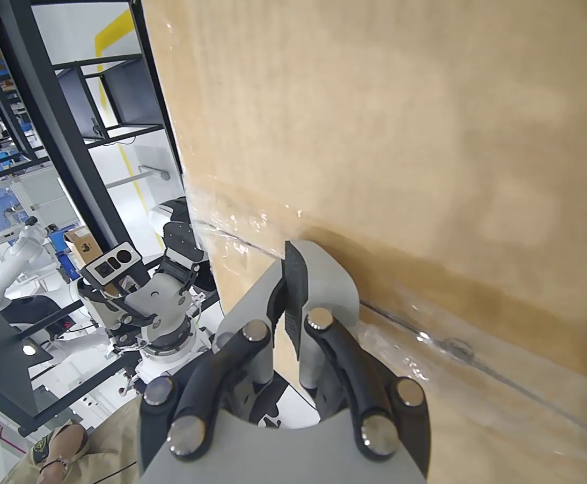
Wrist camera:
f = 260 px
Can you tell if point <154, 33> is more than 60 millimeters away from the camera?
yes

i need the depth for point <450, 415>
~102 millimeters

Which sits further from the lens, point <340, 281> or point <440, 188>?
point <340, 281>

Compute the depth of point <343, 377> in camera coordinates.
~68 millimeters

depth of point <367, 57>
~63 millimeters

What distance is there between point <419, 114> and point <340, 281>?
~57 millimeters

